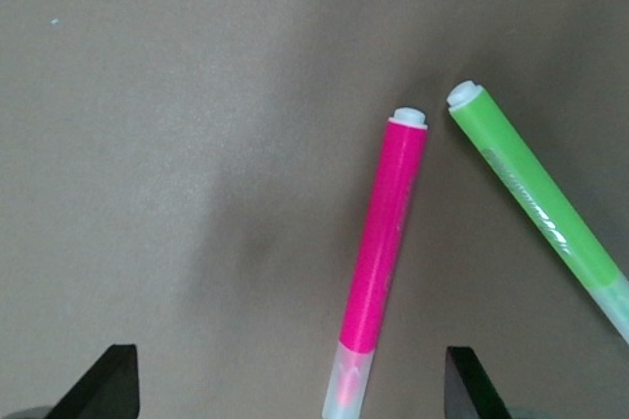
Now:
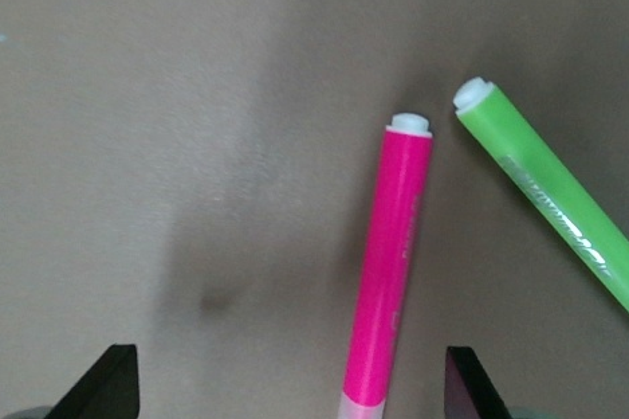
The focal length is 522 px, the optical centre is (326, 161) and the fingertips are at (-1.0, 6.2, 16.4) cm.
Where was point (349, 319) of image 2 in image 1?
[347, 280]
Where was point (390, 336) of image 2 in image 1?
[383, 295]
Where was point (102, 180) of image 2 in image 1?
[139, 151]
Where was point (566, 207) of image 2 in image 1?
[536, 194]
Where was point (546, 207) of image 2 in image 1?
[519, 193]
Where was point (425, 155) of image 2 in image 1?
[421, 144]
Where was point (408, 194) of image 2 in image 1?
[404, 177]
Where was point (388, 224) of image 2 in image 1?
[386, 203]
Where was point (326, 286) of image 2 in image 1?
[329, 252]
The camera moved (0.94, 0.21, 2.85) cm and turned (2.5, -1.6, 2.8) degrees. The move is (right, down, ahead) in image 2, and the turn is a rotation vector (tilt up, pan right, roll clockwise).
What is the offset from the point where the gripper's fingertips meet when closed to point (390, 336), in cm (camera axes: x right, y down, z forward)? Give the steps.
Match in image 1: (383, 295)
Lens distortion: small
Corrected for the turn = (383, 295) rotated by (-2.5, 1.6, -2.8) degrees = (406, 317)
Shift in y = 317 - 336 = -19 px
Pixels from centre = 317 - 161 = 156 px
Depth = (focal length · move down - pixels from centre · move ahead) / shift = (522 · 0.21 - 156 · 2.85) / (-19) = (109.62 - 444.6) / (-19) = -334.98 / (-19) = 17.6 cm
Right of the camera = (x - centre x) · depth / focal length = (390 - 326) · 17.6 / 522 = 2.2 cm
Down from the camera = (y - centre y) · depth / focal length = (336 - 161) · 17.6 / 522 = 5.9 cm
From the fingertips = (right, down, depth) - fingertips = (2.2, 5.9, 17.6) - (-1.0, 6.2, 16.4) = (3.2, -0.3, 1.2) cm
Between the fingers? maybe
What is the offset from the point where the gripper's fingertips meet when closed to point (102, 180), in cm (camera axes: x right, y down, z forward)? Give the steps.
Match in image 1: (139, 151)
Lens distortion: small
Corrected for the turn = (139, 151) rotated by (-2.5, 1.6, -2.8) degrees = (155, 182)
Shift in x = 155 - 102 = 53 px
Pixels from centre = 155 - 326 = -171 px
Depth = (focal length · move right - pixels from centre · move ahead) / shift = (522 · 0.94 - (-171) · 2.85) / 53 = (490.68 - (-487.35)) / 53 = 978.03 / 53 = 18.5 cm
Right of the camera = (x - centre x) · depth / focal length = (102 - 326) · 18.5 / 522 = -7.9 cm
Down from the camera = (y - centre y) · depth / focal length = (180 - 161) · 18.5 / 522 = 0.7 cm
From the fingertips = (right, down, depth) - fingertips = (-7.9, 0.7, 18.5) - (-1.0, 6.2, 16.4) = (-6.9, -5.5, 2.1) cm
Between the fingers? no
